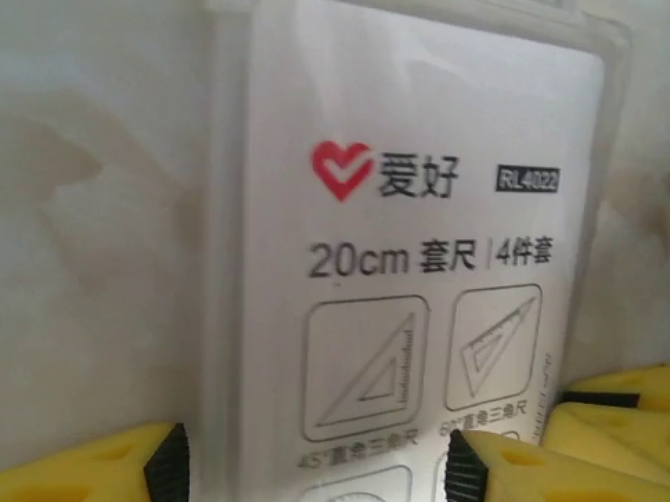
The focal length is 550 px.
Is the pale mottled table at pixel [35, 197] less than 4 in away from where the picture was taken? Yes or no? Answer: Yes
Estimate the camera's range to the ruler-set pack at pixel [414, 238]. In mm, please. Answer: 101 mm
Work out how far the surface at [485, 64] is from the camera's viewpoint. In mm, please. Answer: 100 mm
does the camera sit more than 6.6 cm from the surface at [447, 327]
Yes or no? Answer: Yes
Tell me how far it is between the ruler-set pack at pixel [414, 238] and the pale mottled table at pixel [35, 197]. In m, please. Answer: 0.063 m
